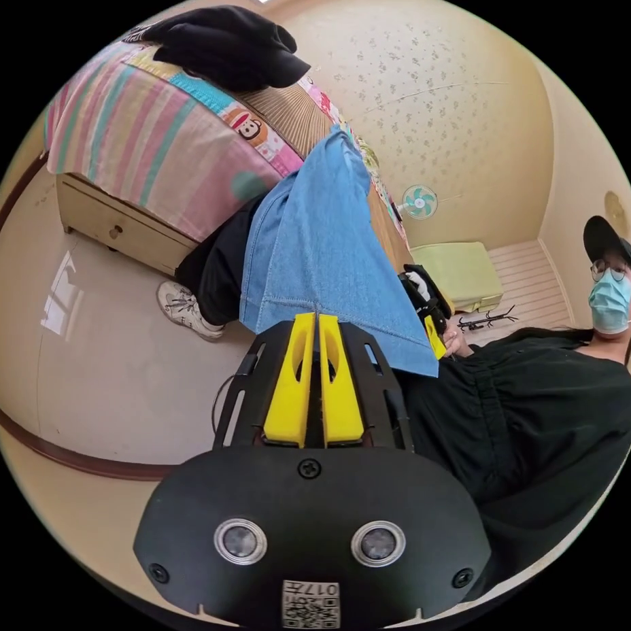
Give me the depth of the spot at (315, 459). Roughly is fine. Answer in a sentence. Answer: The depth is 47 mm.
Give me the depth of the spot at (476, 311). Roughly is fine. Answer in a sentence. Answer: The depth is 2318 mm.
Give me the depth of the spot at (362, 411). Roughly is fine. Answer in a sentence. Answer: The depth is 68 mm.
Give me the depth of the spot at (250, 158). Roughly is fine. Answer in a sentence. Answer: The depth is 236 mm.
